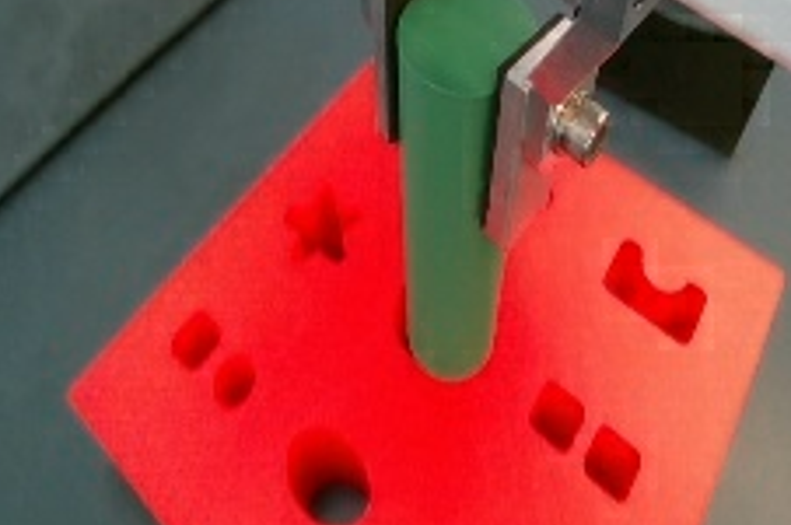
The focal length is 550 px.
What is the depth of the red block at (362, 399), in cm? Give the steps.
Actual size ≈ 24.2 cm
Edges: (137, 318), (703, 523)
Apparent size = √((703 − 137)² + (523 − 318)²) = 602 px
Distance from the camera = focal length × actual size ÷ apparent size = 550 × 24.2 ÷ 602 = 22.1 cm
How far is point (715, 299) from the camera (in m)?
0.244
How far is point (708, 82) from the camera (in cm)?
33.0
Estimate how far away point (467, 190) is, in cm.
13.5
